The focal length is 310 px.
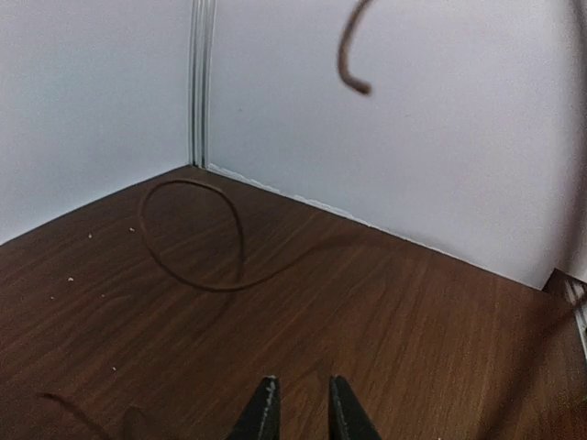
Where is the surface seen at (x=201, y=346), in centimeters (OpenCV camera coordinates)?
(-8.2, 9.6, 23.1)

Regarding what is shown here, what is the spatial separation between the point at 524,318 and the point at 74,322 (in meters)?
0.475

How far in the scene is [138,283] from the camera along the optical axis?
0.282 m

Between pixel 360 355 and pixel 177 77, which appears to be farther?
pixel 177 77

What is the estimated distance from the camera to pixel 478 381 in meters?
0.217

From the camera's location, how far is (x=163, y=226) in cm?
37.7

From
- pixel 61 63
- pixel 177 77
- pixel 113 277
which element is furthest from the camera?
pixel 177 77

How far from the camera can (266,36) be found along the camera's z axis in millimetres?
458

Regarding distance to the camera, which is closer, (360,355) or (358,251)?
(360,355)

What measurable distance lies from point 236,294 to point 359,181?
0.290 m

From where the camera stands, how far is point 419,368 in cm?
23.2

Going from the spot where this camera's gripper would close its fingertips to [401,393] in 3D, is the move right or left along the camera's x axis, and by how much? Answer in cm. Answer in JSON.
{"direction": "right", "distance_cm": 7.7}

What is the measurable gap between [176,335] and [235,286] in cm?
8.3

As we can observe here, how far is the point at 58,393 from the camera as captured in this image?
16.0 centimetres

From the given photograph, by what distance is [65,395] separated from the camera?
16.2 centimetres

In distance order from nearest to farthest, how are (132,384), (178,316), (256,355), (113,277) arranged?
(132,384)
(256,355)
(178,316)
(113,277)

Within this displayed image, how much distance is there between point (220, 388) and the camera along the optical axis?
0.201 metres

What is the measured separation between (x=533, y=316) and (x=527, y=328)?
2.9 cm

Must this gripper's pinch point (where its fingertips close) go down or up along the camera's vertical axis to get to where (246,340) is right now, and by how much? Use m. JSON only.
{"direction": "down", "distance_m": 0.040}

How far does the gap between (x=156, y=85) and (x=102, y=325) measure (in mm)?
434

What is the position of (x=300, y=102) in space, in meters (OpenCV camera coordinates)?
(-0.002, -0.210, 0.481)

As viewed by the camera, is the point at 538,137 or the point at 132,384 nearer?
the point at 132,384

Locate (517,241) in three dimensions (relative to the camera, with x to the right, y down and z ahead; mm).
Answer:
(329, 19, 391)

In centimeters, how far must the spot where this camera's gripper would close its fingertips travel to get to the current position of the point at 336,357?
15.8

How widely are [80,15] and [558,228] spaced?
77.2 centimetres

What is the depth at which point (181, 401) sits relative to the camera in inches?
7.27

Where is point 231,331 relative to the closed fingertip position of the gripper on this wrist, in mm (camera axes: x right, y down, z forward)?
(-61, 34, 157)
